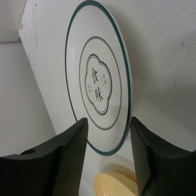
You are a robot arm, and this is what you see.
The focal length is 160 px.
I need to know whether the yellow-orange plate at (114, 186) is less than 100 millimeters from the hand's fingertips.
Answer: No
